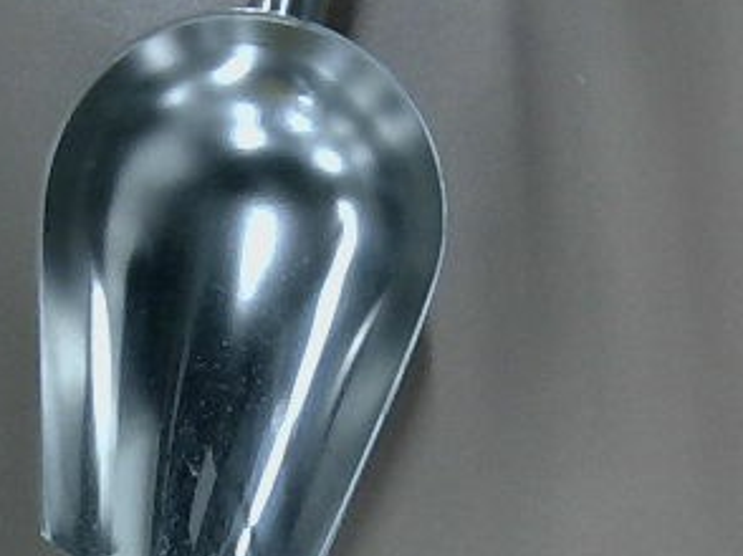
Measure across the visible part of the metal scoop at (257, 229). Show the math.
Real size ≈ 9.6 cm
Opposite edges: (44, 229), (443, 229)
Size in the image = 443 − 44 = 399 px
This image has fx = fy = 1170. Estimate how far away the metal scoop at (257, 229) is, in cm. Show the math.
Distance = focal length × real size ÷ size in the image = 1170 × 9.6 ÷ 399 = 28.2 cm
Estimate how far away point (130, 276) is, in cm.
28.6
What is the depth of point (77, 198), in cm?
28.0
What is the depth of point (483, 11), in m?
0.326
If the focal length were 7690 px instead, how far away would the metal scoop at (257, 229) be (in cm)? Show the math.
Distance = focal length × real size ÷ size in the image = 7690 × 9.6 ÷ 399 = 185.0 cm
